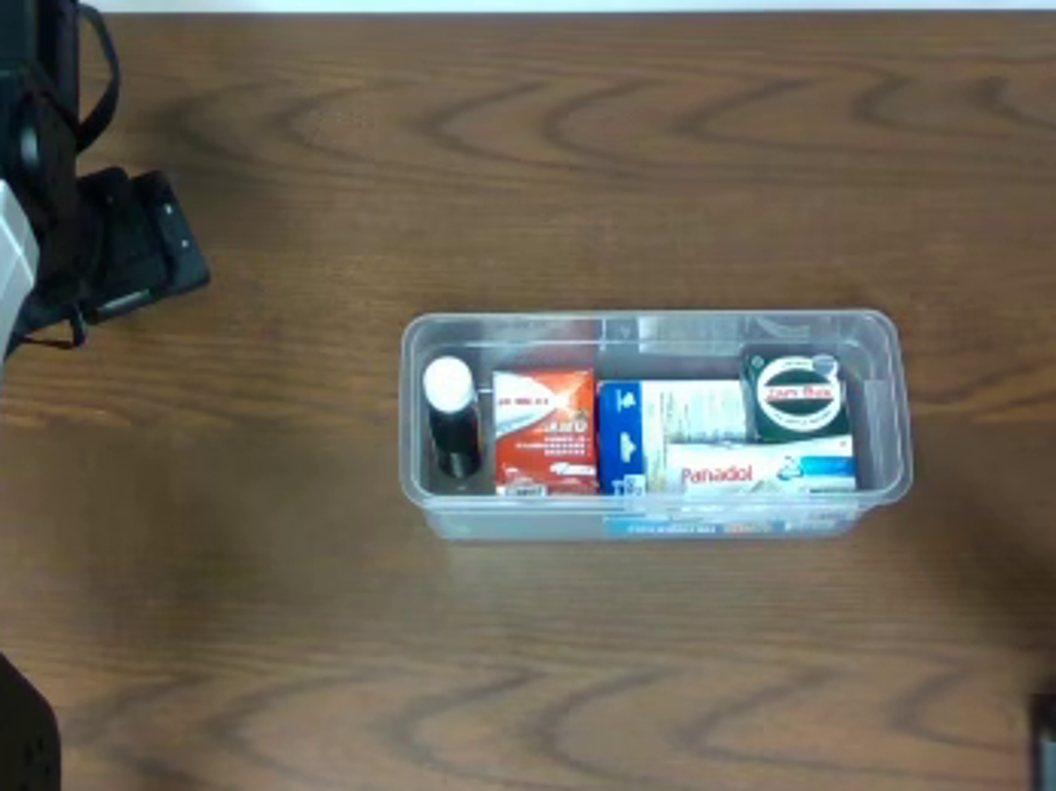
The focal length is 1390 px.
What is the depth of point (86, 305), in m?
0.716
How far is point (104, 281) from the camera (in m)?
0.718
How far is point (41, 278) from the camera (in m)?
0.657
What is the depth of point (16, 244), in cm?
53.7
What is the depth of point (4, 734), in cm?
48.2
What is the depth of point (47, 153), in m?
0.561
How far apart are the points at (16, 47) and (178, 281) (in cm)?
16.6
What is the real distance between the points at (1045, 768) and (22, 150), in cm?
44.9
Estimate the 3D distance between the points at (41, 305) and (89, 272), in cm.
3.7
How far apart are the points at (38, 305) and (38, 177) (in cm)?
16.5
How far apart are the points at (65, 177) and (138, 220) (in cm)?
13.7
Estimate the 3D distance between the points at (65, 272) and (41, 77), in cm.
10.2
